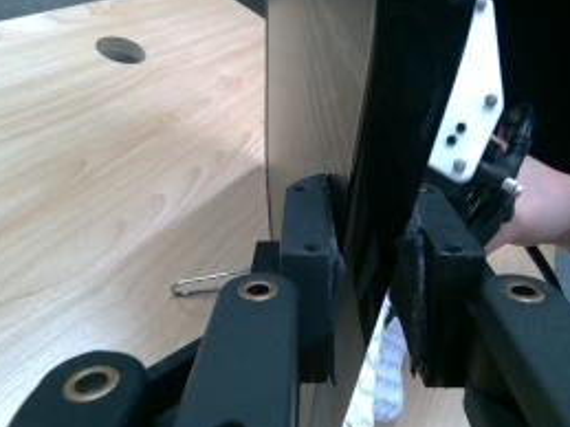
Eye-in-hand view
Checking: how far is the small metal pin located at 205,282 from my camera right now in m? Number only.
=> 0.347
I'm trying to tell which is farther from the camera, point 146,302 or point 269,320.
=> point 146,302
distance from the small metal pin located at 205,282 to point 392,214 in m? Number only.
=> 0.279
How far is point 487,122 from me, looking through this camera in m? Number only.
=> 0.196
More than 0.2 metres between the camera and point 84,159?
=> Yes
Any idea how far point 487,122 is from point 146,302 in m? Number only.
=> 0.237
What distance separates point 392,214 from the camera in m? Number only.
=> 0.083
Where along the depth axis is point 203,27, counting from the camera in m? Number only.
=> 0.601
